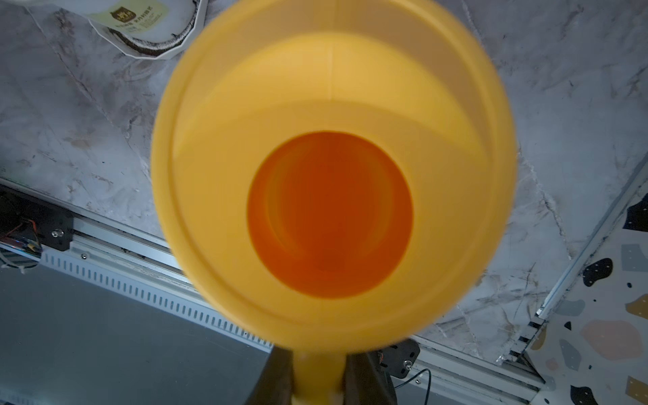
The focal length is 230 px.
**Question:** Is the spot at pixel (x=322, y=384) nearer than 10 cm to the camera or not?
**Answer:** Yep

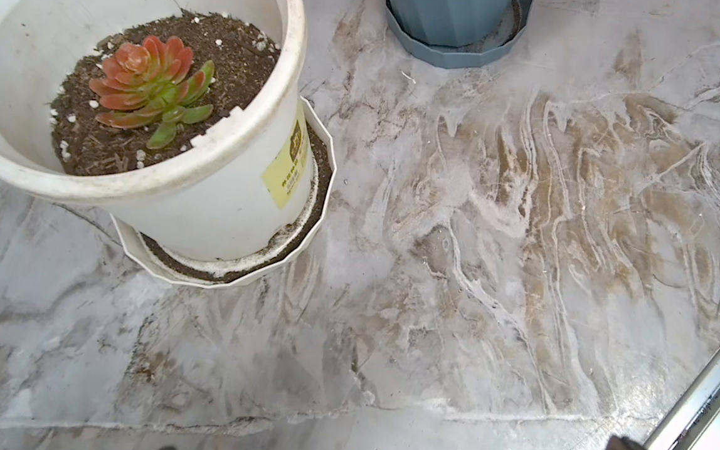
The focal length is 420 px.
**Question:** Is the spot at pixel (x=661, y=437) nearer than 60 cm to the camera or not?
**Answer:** Yep

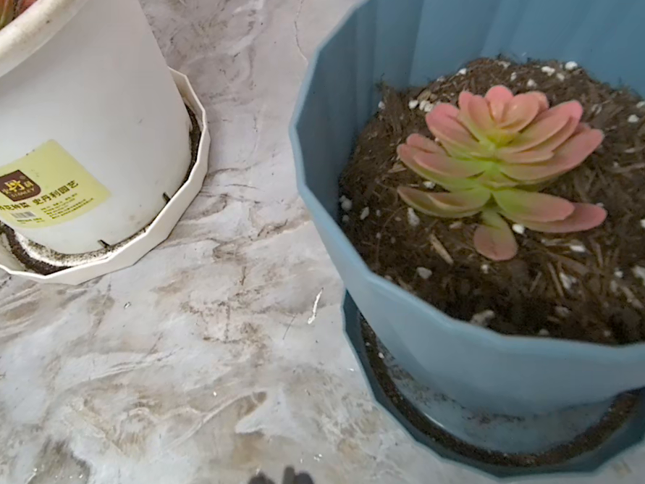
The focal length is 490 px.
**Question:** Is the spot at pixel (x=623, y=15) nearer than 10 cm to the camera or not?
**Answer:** Nope

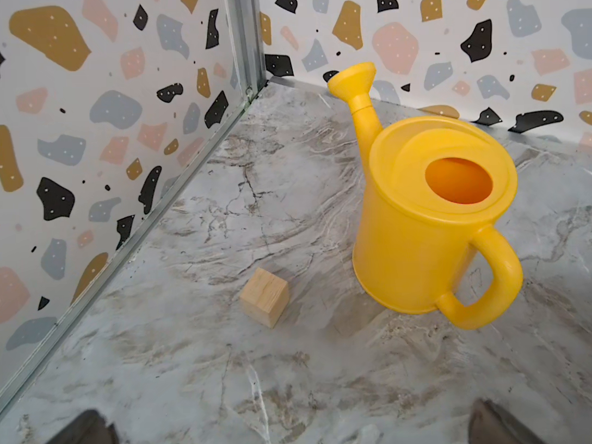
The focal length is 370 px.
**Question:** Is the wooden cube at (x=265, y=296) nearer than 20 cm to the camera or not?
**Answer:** Nope

